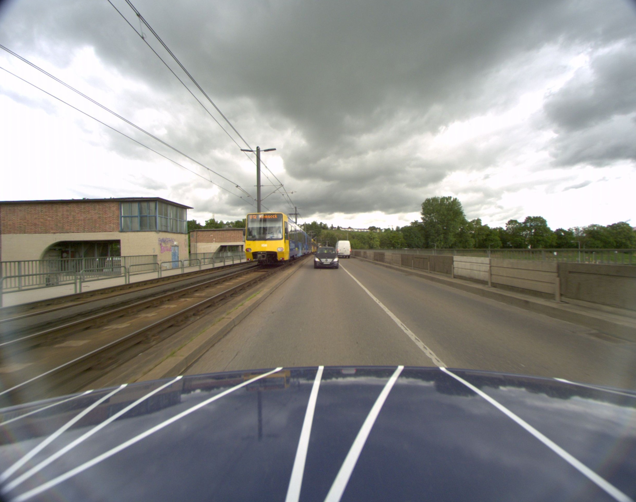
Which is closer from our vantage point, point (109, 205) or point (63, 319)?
point (63, 319)

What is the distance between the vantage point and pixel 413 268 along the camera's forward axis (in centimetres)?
1355

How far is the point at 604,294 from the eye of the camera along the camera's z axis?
4.24 m

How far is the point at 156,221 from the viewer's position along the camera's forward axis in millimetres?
17671

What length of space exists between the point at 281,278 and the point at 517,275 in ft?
29.0

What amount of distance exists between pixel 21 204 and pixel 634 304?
30802 millimetres

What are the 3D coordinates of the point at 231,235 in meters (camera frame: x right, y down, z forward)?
(-16.35, -2.91, 45.02)

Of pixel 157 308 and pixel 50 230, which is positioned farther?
pixel 50 230

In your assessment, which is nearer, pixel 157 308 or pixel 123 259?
pixel 157 308

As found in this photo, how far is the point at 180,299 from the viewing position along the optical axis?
7.19 metres

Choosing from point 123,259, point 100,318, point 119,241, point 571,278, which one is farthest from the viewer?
point 119,241

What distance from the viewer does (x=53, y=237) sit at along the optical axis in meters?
17.9

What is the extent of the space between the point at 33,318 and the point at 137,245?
13520 mm

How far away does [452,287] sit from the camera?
8556 mm

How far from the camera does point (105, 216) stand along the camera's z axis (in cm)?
1772

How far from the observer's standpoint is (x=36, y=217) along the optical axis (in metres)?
17.9

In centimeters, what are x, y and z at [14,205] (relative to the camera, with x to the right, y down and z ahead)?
(-2252, -335, 1792)

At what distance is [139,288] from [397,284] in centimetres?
1078

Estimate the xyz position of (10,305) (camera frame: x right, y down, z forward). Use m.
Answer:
(-9.99, 1.76, 7.88)

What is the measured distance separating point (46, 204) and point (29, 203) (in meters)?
0.97

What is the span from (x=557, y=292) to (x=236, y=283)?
10390mm

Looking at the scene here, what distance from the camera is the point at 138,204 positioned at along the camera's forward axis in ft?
58.1

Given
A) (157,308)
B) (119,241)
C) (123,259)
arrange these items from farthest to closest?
(119,241) → (123,259) → (157,308)
